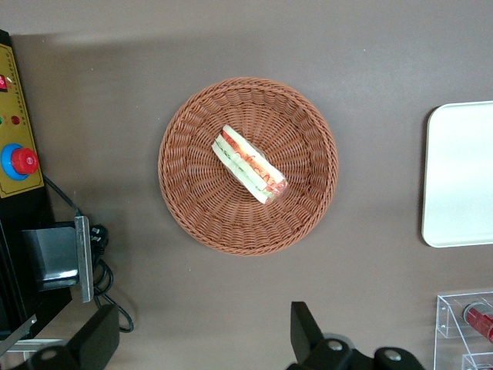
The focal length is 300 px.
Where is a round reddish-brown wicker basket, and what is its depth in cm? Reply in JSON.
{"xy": [273, 116], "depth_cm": 50.9}
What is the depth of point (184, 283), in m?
0.588
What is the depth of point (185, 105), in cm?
46.1
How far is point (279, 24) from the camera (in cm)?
49.2
